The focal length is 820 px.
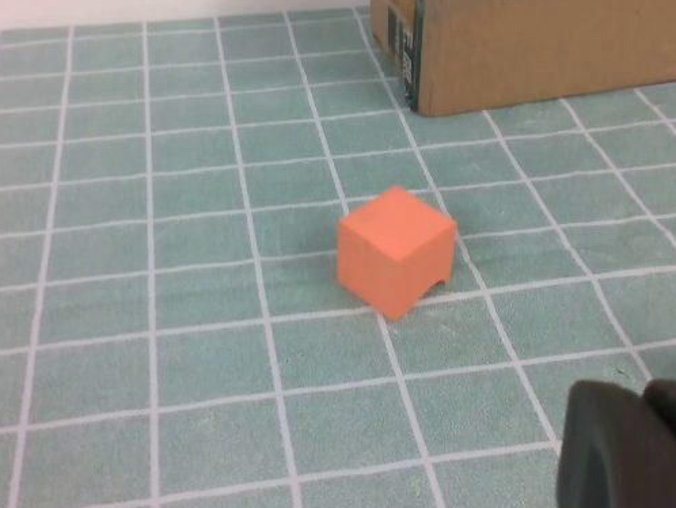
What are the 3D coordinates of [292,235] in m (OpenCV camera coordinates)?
(-0.022, -0.009, 0.396)

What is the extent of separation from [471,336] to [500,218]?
84mm

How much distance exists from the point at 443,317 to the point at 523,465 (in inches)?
3.06

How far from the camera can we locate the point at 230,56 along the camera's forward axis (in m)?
0.537

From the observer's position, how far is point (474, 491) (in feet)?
0.943

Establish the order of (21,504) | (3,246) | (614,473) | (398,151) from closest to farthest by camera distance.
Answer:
1. (614,473)
2. (21,504)
3. (3,246)
4. (398,151)

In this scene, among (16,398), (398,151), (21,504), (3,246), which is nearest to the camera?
(21,504)

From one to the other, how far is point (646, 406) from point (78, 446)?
24.6cm

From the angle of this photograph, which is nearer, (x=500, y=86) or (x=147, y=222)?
(x=147, y=222)

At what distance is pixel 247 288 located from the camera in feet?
1.204

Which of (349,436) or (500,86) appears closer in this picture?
(349,436)

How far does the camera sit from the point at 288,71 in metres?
0.522

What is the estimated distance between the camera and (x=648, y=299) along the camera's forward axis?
361mm

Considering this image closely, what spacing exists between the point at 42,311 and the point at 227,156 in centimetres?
13.9

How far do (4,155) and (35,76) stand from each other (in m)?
0.090

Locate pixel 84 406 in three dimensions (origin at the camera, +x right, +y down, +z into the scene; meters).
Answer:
(-0.098, 0.059, 0.315)

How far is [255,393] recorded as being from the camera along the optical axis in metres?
0.320

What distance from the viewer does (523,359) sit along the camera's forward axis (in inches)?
13.16

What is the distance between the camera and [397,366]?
331 mm

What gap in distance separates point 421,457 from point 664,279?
14.9 centimetres

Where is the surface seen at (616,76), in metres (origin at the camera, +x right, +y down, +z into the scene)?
(0.161, -0.102, 0.488)

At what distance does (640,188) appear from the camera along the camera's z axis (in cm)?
42.4

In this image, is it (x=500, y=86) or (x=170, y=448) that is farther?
(x=500, y=86)
